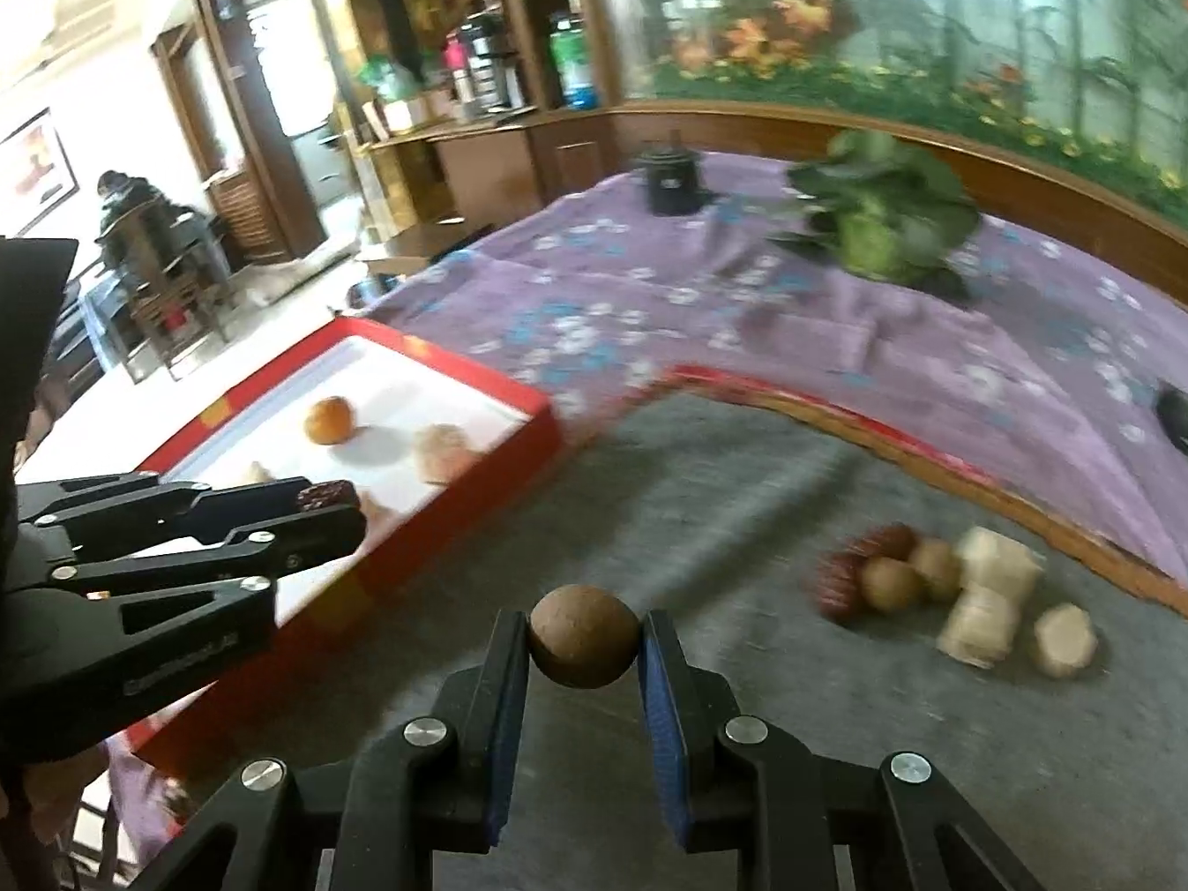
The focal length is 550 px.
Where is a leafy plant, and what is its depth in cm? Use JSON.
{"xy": [899, 207], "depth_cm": 29.6}
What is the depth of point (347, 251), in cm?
299.5
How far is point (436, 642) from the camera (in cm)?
21.1
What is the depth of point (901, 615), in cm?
18.1
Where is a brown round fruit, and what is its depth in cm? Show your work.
Pixel: (585, 637)
Opposite edges: (584, 585), (584, 688)
Size in pixels = 688 − 585 = 103 px
Real size ≈ 2.2 cm
Distance from the camera = focal length × real size ÷ size in pixels = 550 × 2.2 ÷ 103 = 11.7 cm
